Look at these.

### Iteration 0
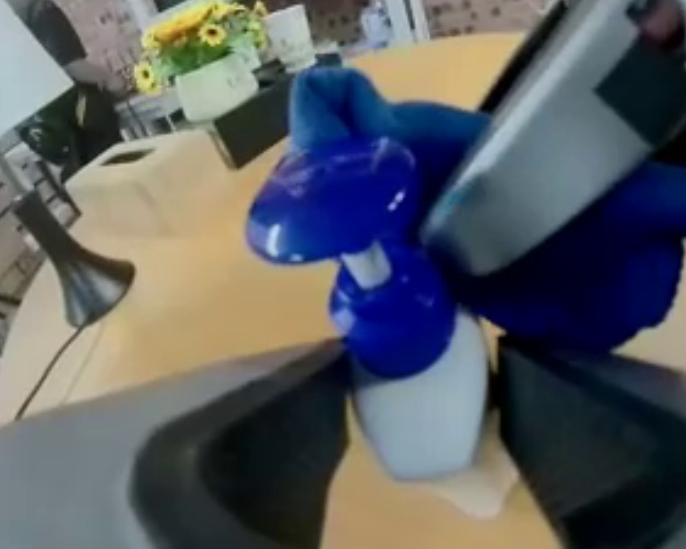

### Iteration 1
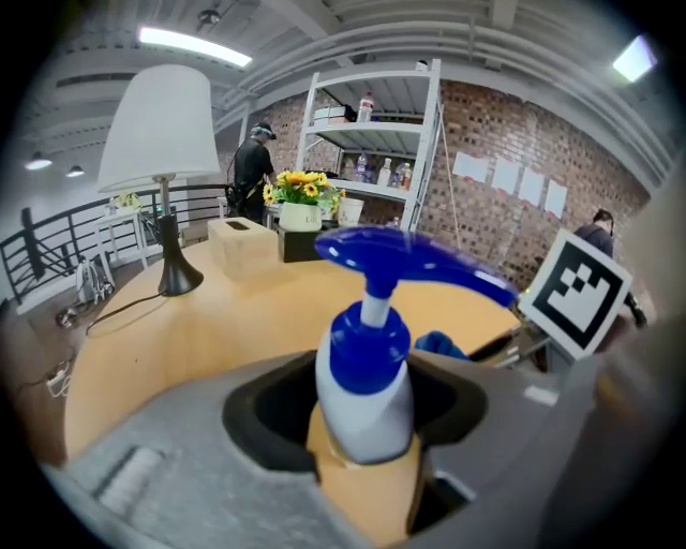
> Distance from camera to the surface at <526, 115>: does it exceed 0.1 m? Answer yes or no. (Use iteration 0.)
No
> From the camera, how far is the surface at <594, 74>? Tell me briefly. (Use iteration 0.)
Maybe 0.066 m.
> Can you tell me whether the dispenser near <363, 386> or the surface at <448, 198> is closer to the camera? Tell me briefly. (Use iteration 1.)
The dispenser near <363, 386>, it seems.
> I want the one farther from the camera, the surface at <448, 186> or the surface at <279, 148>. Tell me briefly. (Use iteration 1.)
The surface at <279, 148> is deeper.
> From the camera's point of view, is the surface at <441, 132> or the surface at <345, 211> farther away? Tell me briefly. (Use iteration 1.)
The more distant is the surface at <441, 132>.
